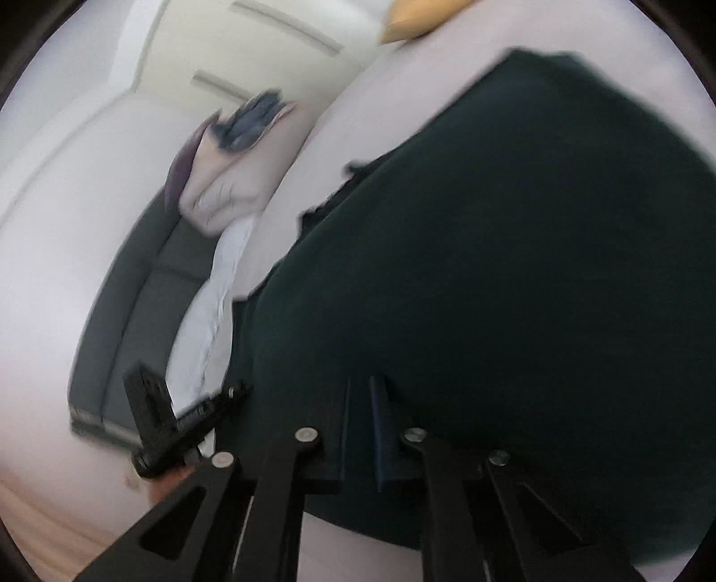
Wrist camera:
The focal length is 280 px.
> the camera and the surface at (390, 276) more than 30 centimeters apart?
No
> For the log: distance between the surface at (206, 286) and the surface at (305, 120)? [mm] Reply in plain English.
The distance separating the surface at (206, 286) and the surface at (305, 120) is roughly 909 millimeters.
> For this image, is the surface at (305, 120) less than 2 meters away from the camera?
Yes
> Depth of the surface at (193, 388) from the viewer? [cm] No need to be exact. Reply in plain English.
From where the picture was taken, the surface at (193, 388) is about 74 centimeters away.
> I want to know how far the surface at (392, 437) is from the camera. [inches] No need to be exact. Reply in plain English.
The surface at (392, 437) appears at a camera distance of 3 inches.
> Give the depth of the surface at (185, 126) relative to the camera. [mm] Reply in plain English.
Along the camera's viewing axis, the surface at (185, 126) is 1547 millimeters out.
